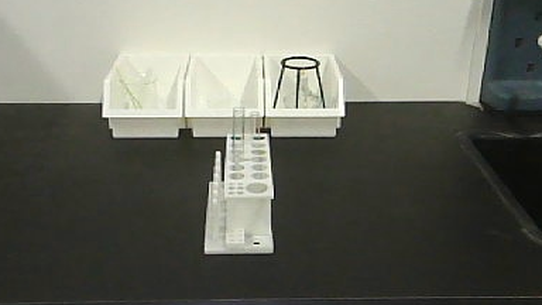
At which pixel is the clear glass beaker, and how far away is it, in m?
(141, 84), 1.497 m
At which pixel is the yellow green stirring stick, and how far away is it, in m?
(129, 91), 1.435 m
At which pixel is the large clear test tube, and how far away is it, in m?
(237, 122), 1.350 m
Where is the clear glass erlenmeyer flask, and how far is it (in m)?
(298, 88), 1.460 m
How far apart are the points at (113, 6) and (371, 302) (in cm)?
91.0
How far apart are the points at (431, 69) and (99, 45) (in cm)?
72.9
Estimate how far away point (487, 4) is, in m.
1.480
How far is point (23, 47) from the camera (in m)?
1.519
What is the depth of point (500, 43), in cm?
150.0
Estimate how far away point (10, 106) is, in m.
1.562
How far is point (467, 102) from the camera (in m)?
1.542
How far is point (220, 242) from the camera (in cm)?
101.6
